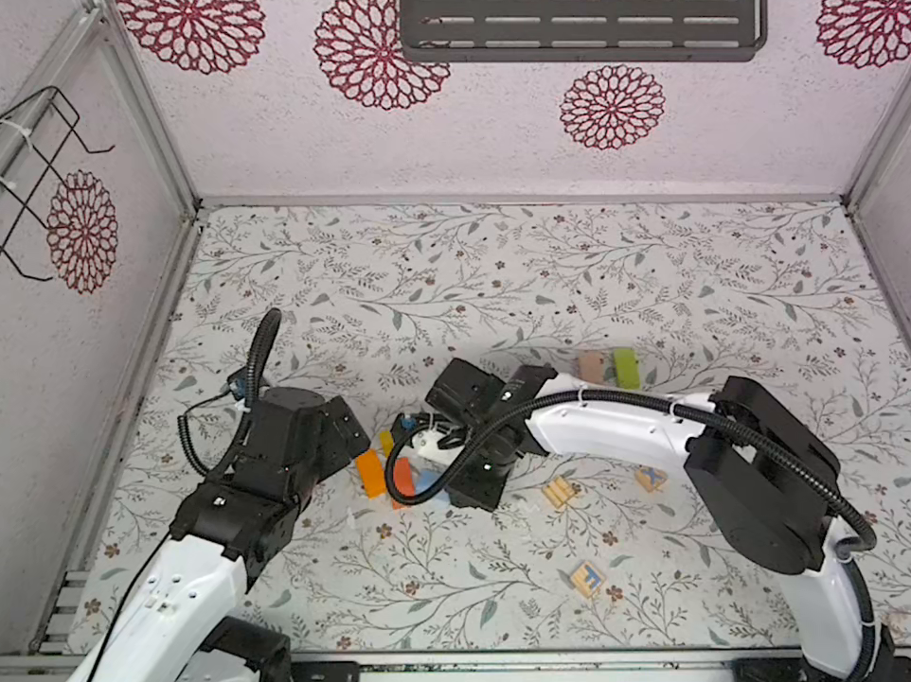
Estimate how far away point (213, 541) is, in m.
0.56
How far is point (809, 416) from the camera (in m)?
0.98
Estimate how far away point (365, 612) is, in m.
0.81
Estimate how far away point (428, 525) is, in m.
0.88
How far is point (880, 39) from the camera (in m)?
1.05
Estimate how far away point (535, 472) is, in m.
0.93
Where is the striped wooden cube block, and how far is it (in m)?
(556, 492), 0.893 m
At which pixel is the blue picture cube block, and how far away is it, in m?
(587, 579), 0.825 m
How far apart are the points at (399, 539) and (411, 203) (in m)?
0.58
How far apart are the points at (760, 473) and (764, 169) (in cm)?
82.6
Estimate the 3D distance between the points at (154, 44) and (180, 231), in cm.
34.8
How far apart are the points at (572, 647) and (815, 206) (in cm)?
84.4
